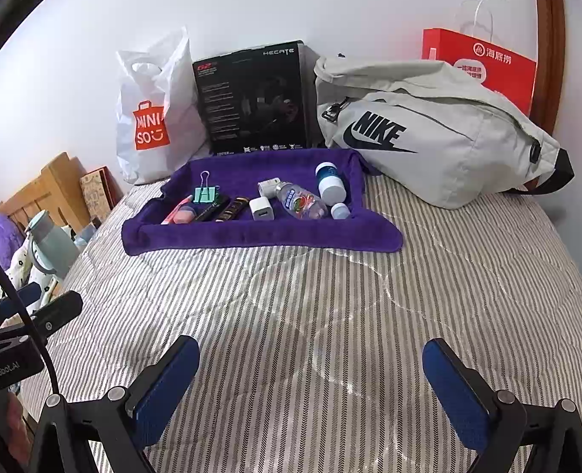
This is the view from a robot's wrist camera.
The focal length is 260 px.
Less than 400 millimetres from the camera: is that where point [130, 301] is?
yes
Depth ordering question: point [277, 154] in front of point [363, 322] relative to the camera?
no
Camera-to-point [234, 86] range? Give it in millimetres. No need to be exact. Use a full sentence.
The depth of point [234, 86] is 444 millimetres.
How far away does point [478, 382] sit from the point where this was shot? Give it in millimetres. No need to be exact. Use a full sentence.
In this image, the depth of point [478, 382] is roughly 61 millimetres.
